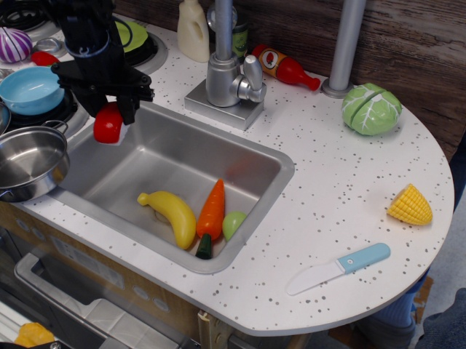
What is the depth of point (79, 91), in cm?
45.3
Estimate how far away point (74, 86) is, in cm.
45.3
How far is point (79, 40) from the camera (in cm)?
38.8
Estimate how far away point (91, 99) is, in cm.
47.4
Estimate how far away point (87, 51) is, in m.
0.397
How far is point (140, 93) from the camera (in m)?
0.454
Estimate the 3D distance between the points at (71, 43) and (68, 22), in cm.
2.5
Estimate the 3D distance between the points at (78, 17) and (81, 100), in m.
0.115
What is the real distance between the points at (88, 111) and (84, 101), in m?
0.020
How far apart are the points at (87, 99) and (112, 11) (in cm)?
10.2
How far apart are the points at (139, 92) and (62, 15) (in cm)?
10.8
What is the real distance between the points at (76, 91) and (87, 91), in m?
0.011
